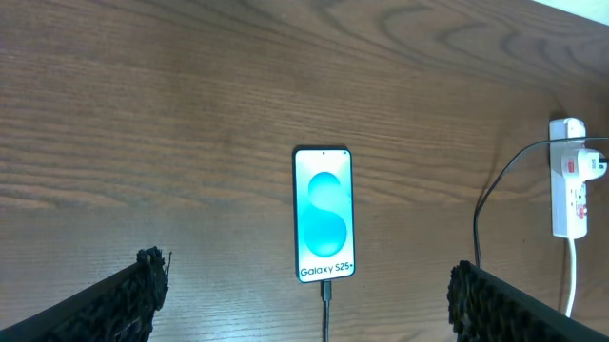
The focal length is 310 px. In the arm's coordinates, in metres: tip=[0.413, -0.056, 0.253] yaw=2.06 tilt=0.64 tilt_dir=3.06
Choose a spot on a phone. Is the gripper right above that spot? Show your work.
Phone: pixel (322, 174)
Where the gripper would land: (216, 218)
Error right in the image ≈ 0.120 m
Error up in the image ≈ 0.051 m
Image right, in the arm's axes = (cos(yaw), sin(yaw)) = (cos(2.06), sin(2.06)) = (-0.470, 0.883)
Image up, in the arm's axes = (-sin(yaw), cos(yaw)) = (-0.883, -0.470)
Move = error right × image right + error up × image up = 0.120 × (-0.470, 0.883) + 0.051 × (-0.883, -0.470) = (-0.101, 0.082) m
Goal = tip + move = (0.413, -0.056) + (-0.101, 0.082) = (0.312, 0.026) m
Length of the move = √((-0.101)² + 0.082²) = 0.130 m
Lined up (within 0.02 m)? 0.130 ≥ 0.02, so no
